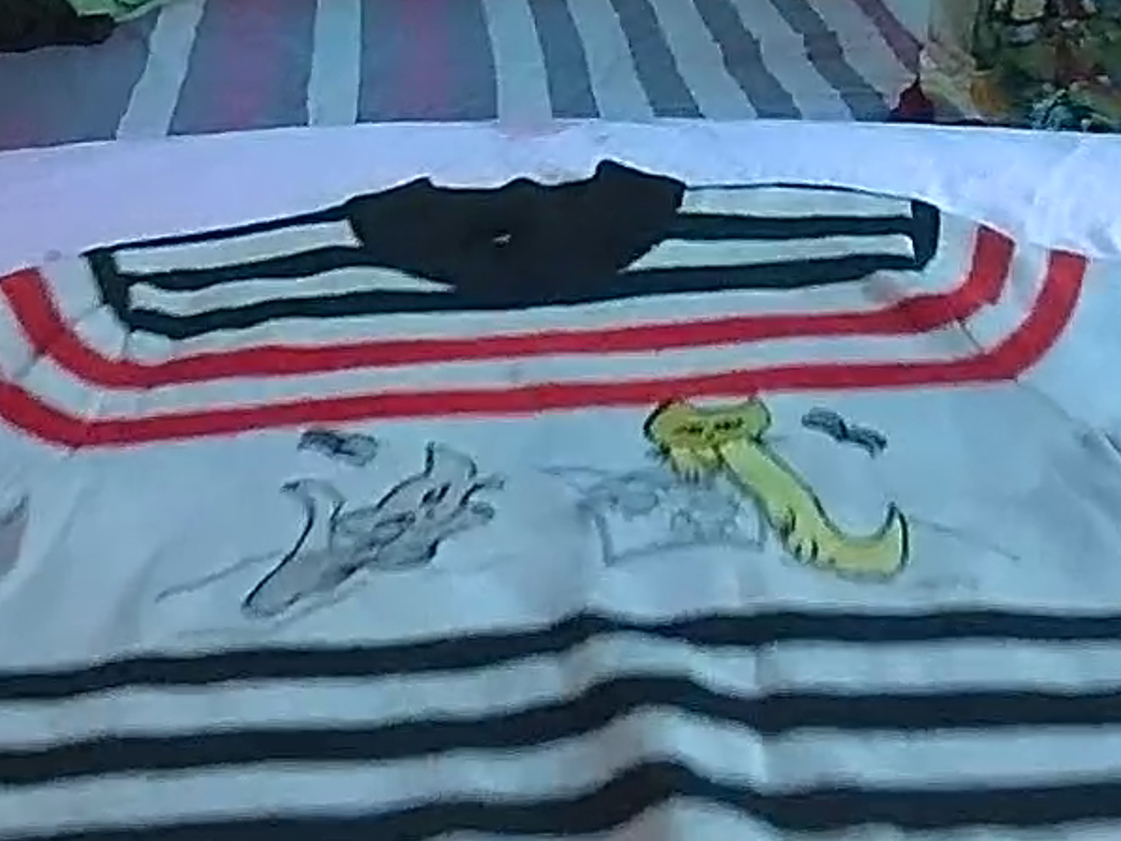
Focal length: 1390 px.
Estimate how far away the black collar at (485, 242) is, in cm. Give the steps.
Real span ≈ 14.5 cm
Edge pixels: (369, 254), (676, 224)
Span in the image = √((676 - 369)² + (254 - 224)²) = 308 px
Depth = focal length × real span / span in the image = 1390 × 14.5 / 308 = 65.4 cm
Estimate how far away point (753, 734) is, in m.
0.408
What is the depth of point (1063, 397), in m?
0.525
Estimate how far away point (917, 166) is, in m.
0.689
